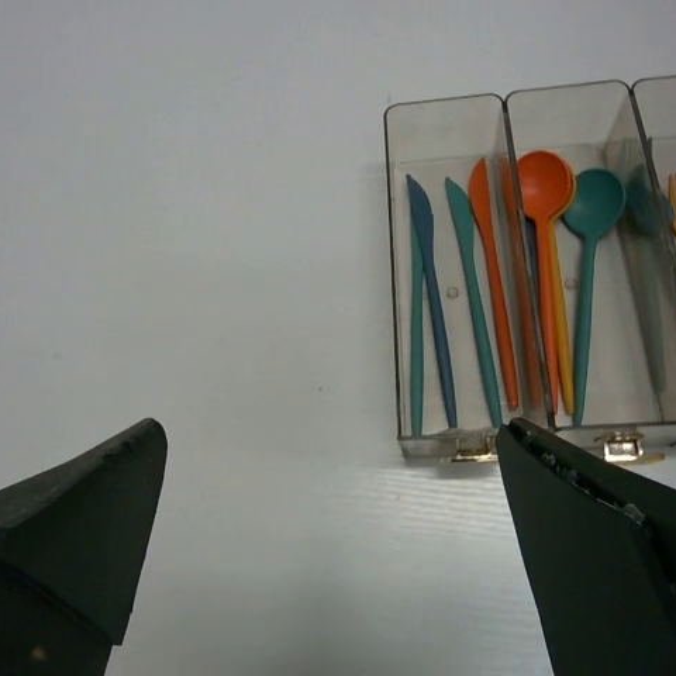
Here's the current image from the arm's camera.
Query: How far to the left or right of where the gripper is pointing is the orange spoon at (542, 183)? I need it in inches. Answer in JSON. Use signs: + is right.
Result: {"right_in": 5}
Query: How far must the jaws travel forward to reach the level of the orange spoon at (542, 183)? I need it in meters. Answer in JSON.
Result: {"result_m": 0.24}
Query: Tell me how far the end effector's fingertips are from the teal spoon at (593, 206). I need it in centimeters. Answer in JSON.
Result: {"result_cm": 30}
